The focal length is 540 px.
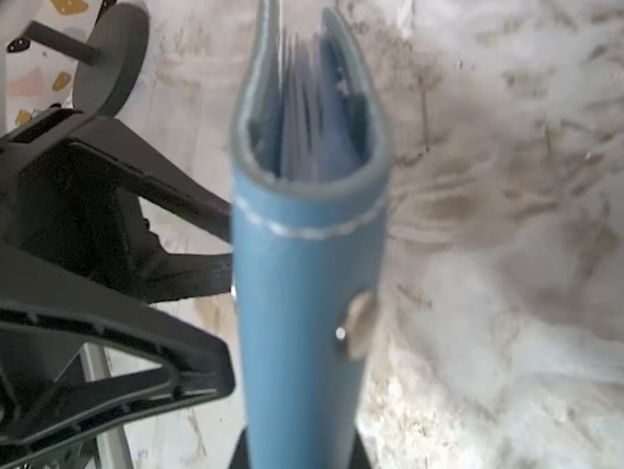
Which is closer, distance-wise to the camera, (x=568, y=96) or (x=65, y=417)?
(x=65, y=417)

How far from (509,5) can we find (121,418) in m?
0.20

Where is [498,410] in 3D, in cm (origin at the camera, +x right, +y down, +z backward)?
(6.3, 5.4, -19.6)

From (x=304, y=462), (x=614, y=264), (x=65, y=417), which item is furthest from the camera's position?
(x=614, y=264)

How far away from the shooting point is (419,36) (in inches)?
9.71

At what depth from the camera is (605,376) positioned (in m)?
0.18

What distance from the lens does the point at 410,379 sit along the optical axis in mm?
221

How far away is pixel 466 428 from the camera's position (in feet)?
0.67

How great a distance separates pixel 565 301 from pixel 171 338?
13.1 centimetres

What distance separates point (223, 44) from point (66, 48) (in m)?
0.19

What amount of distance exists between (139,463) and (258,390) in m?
0.31

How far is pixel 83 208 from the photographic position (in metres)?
0.18

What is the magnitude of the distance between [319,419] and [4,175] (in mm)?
131

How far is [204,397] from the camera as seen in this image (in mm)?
137

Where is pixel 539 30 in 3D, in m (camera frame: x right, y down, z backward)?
(0.090, -0.076, -0.206)

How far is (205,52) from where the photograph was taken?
381 millimetres

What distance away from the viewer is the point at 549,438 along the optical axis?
0.18 meters

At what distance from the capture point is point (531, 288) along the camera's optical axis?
0.638 feet

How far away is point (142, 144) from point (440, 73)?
0.443ft

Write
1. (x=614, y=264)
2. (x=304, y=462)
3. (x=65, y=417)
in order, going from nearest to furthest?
(x=304, y=462) < (x=65, y=417) < (x=614, y=264)

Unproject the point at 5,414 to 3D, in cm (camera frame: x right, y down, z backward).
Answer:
(-8.1, 4.3, -14.9)

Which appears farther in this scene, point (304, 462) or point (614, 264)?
point (614, 264)

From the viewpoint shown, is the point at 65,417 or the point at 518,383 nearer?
the point at 65,417
